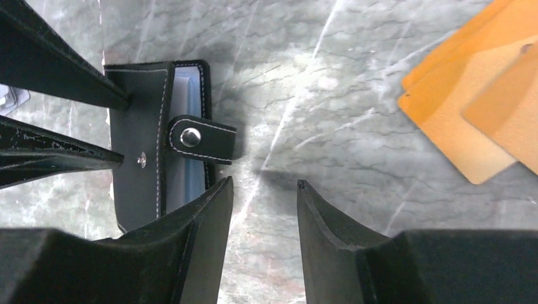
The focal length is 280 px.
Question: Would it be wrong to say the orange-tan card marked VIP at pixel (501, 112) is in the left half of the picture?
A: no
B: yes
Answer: B

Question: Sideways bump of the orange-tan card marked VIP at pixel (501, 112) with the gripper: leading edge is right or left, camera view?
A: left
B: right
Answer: B

